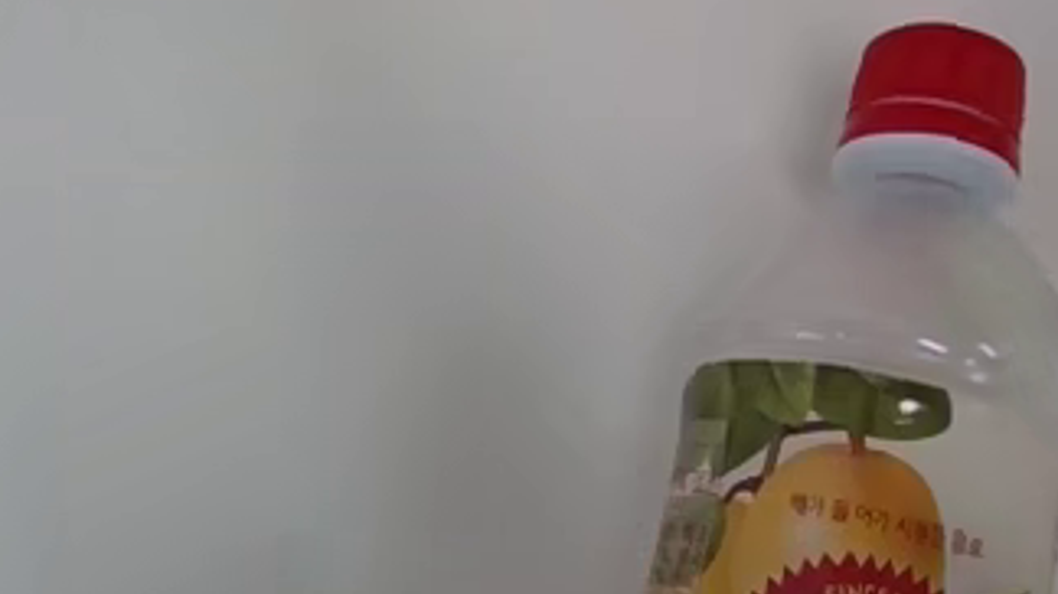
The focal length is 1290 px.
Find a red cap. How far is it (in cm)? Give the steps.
Location: (977, 89)
Edges: (857, 76), (1022, 104)
Apparent span = √((1022 - 857)² + (104 - 76)²) = 167 px
True span ≈ 2.9 cm
Depth = focal length · true span / apparent span = 1290 · 2.9 / 167 = 22.4 cm
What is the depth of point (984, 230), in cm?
21.5
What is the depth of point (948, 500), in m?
0.182
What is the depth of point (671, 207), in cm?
27.0
